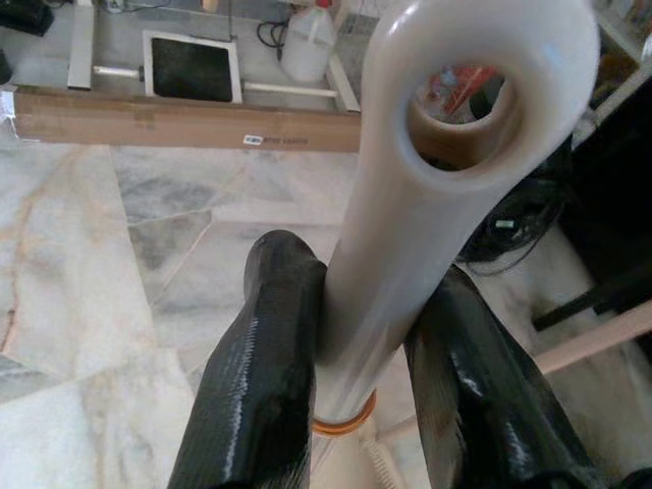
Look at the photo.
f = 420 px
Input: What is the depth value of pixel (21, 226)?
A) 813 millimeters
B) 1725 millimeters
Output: A)
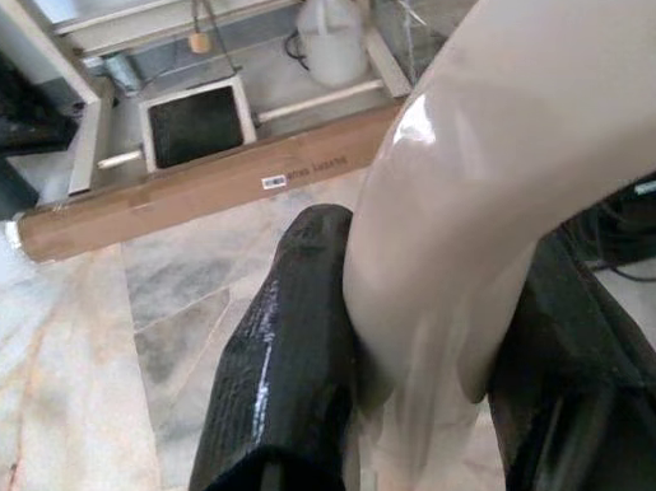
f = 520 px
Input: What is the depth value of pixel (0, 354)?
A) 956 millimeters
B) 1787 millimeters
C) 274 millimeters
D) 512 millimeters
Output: A)
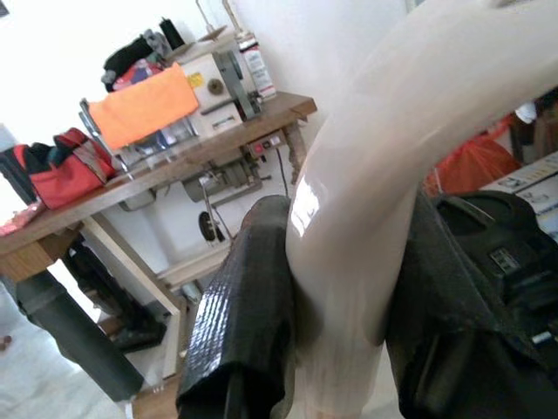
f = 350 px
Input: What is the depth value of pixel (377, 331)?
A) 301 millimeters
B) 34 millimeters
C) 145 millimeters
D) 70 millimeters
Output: D)
